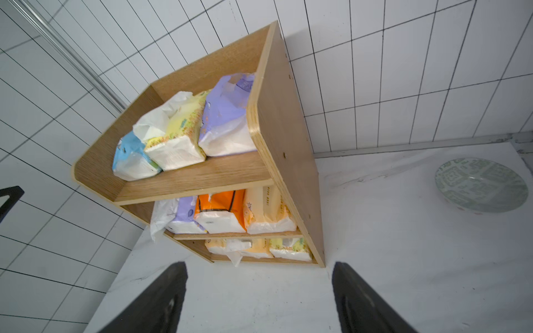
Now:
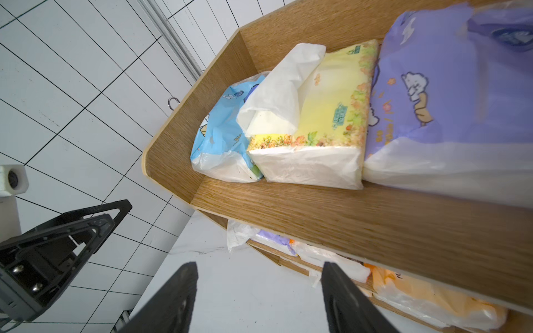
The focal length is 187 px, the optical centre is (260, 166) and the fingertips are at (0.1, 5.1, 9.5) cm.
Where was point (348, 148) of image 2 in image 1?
[184, 136]
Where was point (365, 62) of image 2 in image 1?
[202, 99]
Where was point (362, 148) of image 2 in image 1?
[190, 136]
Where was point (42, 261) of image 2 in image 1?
out of view
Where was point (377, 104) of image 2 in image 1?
[204, 117]
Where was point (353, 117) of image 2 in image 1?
[187, 123]
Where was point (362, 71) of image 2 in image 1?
[199, 103]
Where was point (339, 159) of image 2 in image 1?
[184, 143]
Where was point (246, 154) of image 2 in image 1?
[144, 153]
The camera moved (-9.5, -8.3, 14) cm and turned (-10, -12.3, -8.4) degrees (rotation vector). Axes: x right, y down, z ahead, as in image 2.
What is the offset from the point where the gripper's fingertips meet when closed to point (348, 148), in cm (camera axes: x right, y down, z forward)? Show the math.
In image 1: (184, 136)
Lens distortion: small
Corrected for the turn = (184, 136) rotated by (10, 12.3, 8.4) degrees = (233, 96)
Parallax in x = 233 - 348 = -115 px
Pixels from centre = 233 - 260 = -27 px
Depth = (focal length * move right - pixels from centre * move ahead) / parallax = (187 * (-9.5) - (-27) * 14) / (-115) = (-1776.5 - (-378)) / (-115) = -1398.5 / (-115) = 12.2 cm
Right of the camera = (x - centre x) * depth / focal length = (348 - 260) * 12.2 / 187 = 5.7 cm
Down from the camera = (y - centre y) * depth / focal length = (148 - 166) * 12.2 / 187 = -1.2 cm
Offset = (right, down, depth) - fingertips = (5.7, -1.2, 12.2) - (0.1, 5.1, 9.5) = (5.6, -6.3, 2.7) cm
Between the fingers? no
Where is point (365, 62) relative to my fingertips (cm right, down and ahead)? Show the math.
In image 1: (202, 99)
Lens distortion: small
Corrected for the turn = (202, 99) rotated by (10, 12.3, 8.4) degrees = (254, 57)
Parallax in x = 254 - 365 = -111 px
Pixels from centre = 254 - 260 = -6 px
Depth = (focal length * move right - pixels from centre * move ahead) / parallax = (187 * (-9.5) - (-6) * 14) / (-111) = (-1776.5 - (-84)) / (-111) = -1692.5 / (-111) = 15.2 cm
Right of the camera ≈ 8.5 cm
Down from the camera ≈ -7.9 cm
Offset = (right, down, depth) - fingertips = (8.5, -7.9, 15.2) - (0.1, 5.1, 9.5) = (8.4, -13.0, 5.7) cm
Between the fingers? no
